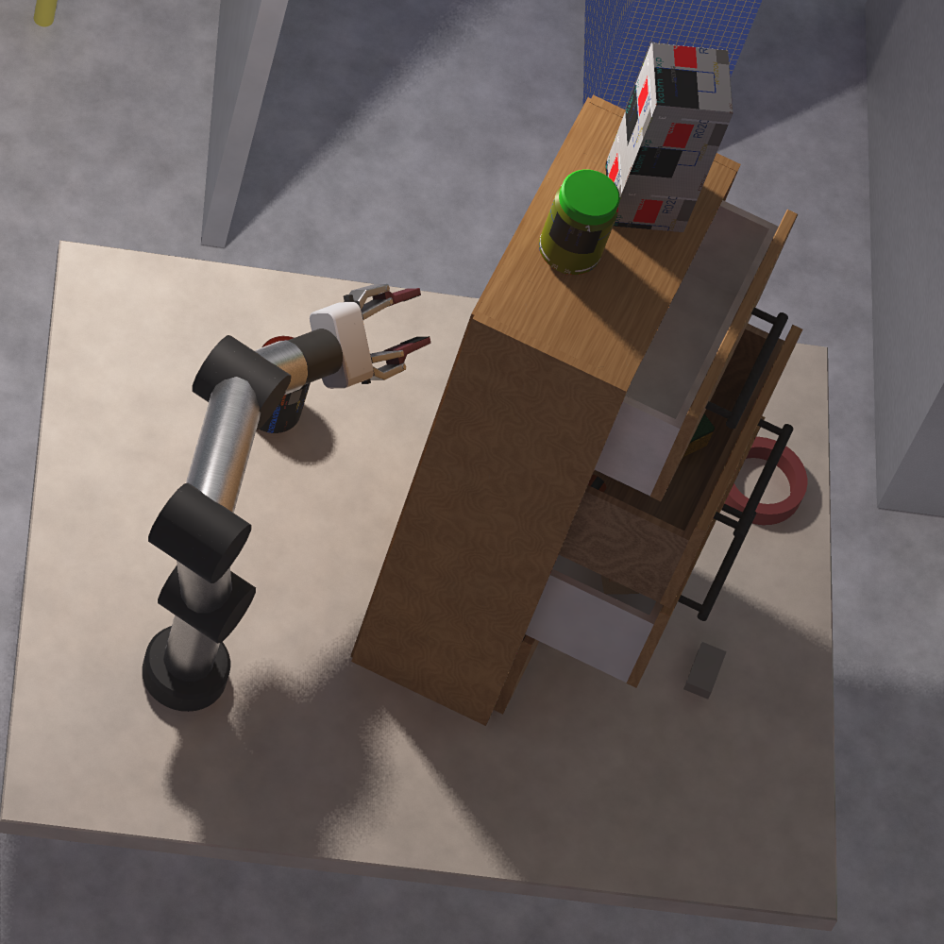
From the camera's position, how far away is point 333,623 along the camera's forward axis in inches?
181.24

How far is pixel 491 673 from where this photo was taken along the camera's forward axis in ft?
14.723

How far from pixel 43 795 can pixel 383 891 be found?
88.1 cm

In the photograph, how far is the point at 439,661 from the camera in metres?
4.510

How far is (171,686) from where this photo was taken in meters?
4.482

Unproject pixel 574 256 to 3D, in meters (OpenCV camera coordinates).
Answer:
(0.098, -0.207, 4.036)

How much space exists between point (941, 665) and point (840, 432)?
369 mm

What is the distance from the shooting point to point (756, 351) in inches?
171.57

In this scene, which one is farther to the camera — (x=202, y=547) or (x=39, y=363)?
(x=39, y=363)

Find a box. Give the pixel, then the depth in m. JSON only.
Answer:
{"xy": [670, 135], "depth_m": 3.985}

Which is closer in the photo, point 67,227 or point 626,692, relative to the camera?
point 626,692

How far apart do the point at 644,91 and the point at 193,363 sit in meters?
0.919

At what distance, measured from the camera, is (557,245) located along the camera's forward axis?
13.235 ft

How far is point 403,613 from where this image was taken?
14.651ft

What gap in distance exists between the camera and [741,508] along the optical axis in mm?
4765

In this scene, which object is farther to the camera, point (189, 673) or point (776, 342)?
point (189, 673)

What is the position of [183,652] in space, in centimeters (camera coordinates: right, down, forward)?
(-30.5, 19.1, 444.3)

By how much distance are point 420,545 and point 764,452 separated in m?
0.614
